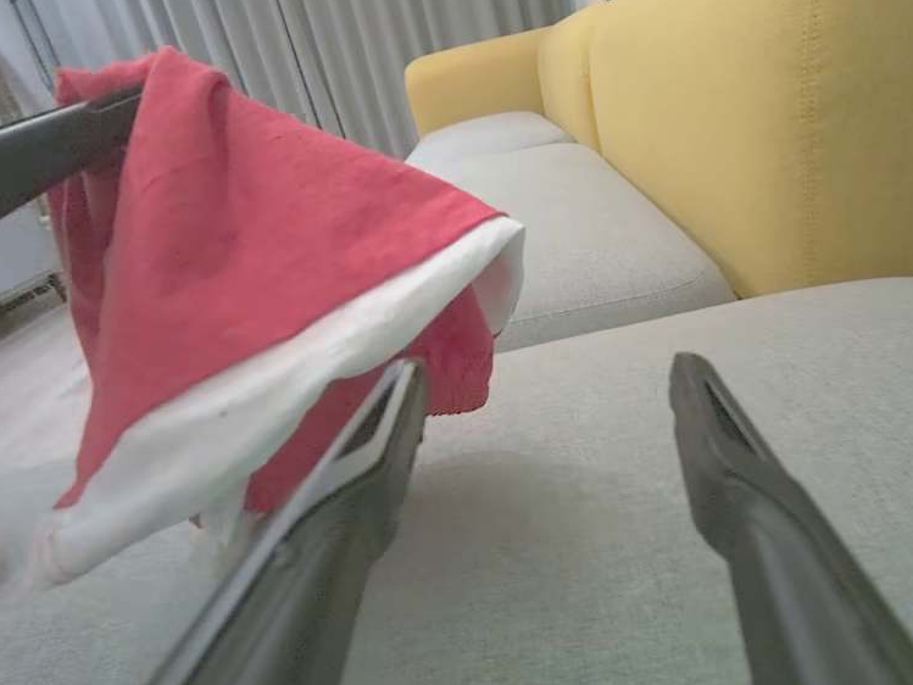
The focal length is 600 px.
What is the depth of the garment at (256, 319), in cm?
21.2
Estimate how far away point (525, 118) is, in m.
2.29
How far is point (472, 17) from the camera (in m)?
3.24
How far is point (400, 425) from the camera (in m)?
0.09
